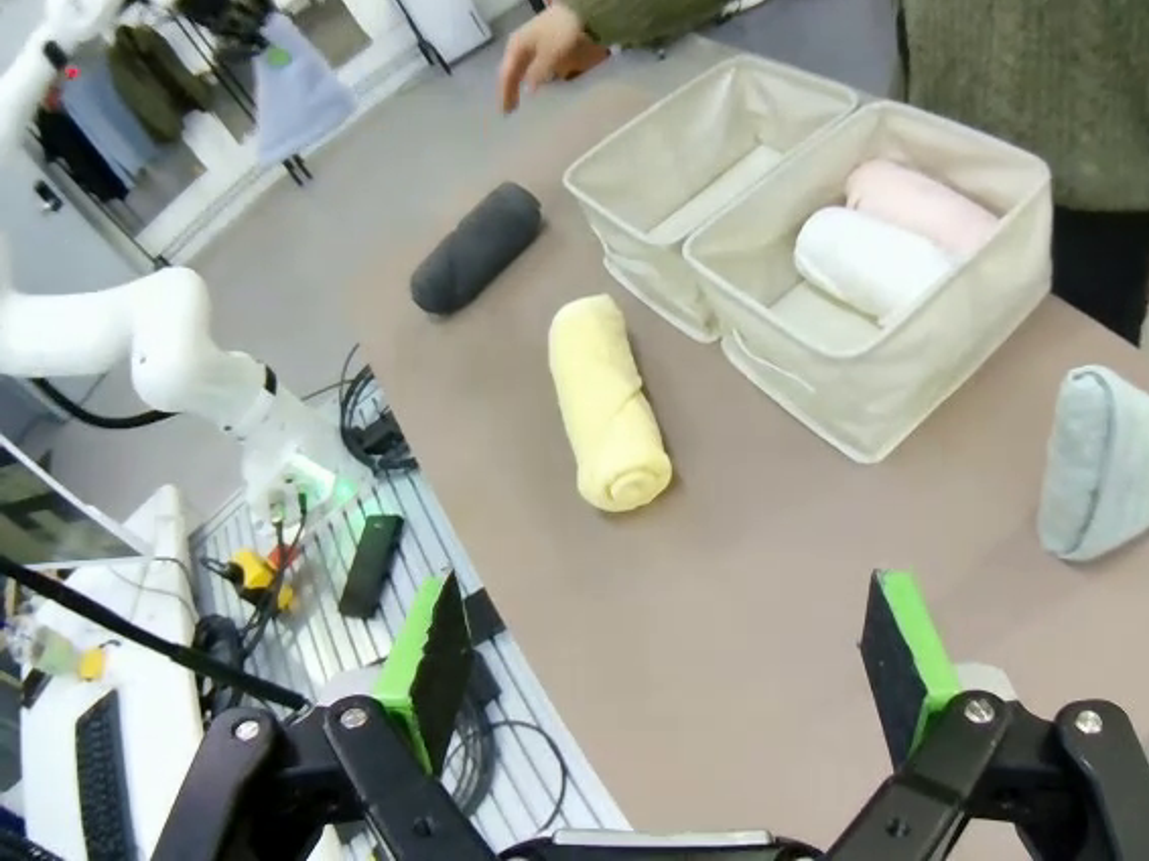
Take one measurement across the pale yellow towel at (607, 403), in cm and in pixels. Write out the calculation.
Physical size ~ 7.8 cm
Edge pixels: (564, 418), (643, 392)
Size in the image = sqrt((643 - 564)**2 + (418 - 392)**2) = 83 px
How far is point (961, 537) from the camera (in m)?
0.550
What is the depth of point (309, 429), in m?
1.023
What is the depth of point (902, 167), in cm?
70.3
